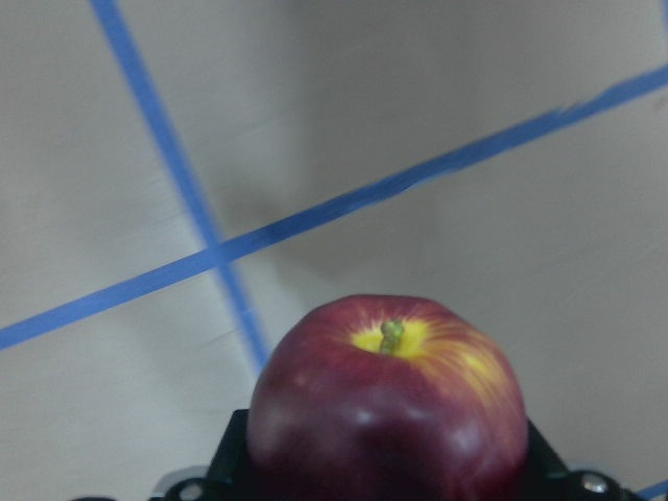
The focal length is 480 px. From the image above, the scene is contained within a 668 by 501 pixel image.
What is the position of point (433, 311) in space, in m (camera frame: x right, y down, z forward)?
(0.029, 0.018, 0.147)

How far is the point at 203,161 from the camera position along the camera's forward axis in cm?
22.0

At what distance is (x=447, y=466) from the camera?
0.370 ft

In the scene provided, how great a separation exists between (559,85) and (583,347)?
13.9 cm

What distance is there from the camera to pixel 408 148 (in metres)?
0.227

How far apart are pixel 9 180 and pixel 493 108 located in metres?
0.221

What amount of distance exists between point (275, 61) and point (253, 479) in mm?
166

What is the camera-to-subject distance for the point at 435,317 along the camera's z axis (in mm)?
143

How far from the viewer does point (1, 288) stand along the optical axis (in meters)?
0.227

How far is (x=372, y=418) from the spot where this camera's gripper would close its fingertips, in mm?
49

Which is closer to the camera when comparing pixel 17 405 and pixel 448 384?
pixel 448 384

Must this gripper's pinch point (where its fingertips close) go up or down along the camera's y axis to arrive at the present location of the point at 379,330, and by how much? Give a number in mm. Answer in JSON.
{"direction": "up", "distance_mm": 35}

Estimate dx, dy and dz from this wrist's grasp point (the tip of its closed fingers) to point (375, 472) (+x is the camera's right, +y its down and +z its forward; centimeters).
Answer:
(-0.3, -0.6, -4.7)

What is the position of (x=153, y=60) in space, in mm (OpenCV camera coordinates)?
(-78, -82, 207)

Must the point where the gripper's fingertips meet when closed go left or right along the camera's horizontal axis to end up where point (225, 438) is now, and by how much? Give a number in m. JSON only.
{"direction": "left", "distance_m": 0.042}

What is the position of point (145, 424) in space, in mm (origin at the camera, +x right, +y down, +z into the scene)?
(-100, 90, 252)

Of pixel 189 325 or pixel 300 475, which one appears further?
pixel 189 325

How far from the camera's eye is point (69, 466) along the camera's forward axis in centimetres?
25.4

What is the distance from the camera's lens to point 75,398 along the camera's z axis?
0.803 feet

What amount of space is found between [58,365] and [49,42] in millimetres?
150

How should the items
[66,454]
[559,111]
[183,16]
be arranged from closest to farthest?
[183,16] < [559,111] < [66,454]

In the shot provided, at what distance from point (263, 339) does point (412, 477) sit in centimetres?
14.4

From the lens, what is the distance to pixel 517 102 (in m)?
0.226

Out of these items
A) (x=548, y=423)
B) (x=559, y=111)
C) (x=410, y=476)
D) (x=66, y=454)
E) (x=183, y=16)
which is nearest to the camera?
(x=410, y=476)

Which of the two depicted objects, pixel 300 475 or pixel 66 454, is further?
pixel 66 454

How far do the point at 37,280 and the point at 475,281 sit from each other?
21.3 cm

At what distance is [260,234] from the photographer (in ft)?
0.759
